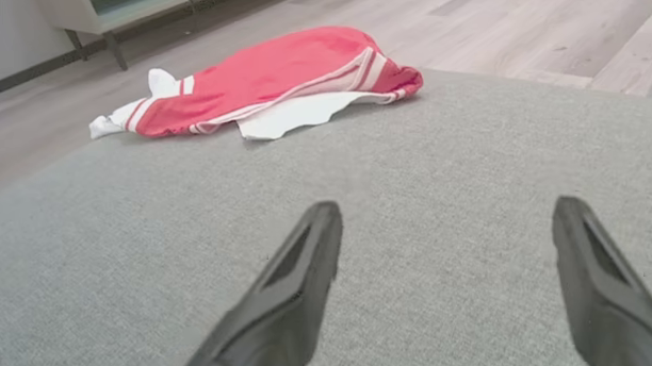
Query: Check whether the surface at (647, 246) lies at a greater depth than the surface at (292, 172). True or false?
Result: False
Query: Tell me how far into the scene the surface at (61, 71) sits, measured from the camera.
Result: About 2150 millimeters.
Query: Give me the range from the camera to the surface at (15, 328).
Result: I'd say 333 millimeters.
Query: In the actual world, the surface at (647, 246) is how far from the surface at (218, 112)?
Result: 377 millimeters or so.
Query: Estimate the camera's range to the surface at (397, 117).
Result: That's 403 millimeters.
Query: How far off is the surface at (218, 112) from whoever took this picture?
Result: The depth is 495 millimeters.
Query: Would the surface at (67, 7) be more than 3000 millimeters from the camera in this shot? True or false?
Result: False
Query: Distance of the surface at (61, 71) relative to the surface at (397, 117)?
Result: roughly 2050 millimeters
